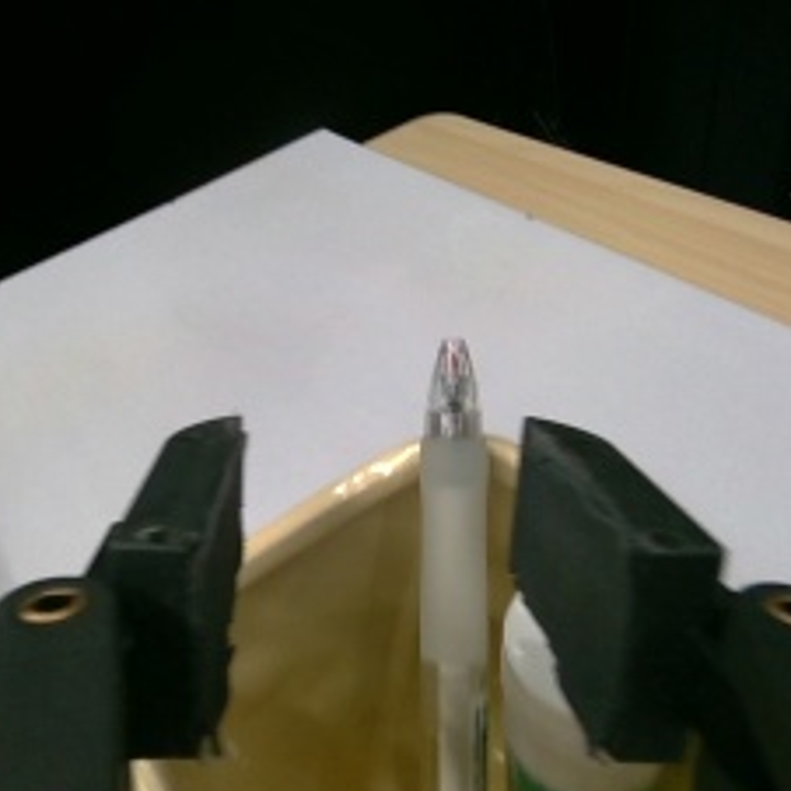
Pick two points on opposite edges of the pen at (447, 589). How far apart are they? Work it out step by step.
Real size: about 1.0 cm
Edges: (421, 589), (484, 589)
Size in pixels = 484 - 421 = 63 px
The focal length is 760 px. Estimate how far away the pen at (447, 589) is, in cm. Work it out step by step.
Distance = focal length * real size / size in pixels = 760 * 1.0 / 63 = 12.1 cm
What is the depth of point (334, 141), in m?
0.53
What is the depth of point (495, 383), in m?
0.31
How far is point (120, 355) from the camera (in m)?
0.39
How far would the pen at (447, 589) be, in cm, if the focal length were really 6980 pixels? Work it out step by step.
Distance = focal length * real size / size in pixels = 6980 * 1.0 / 63 = 110.8 cm
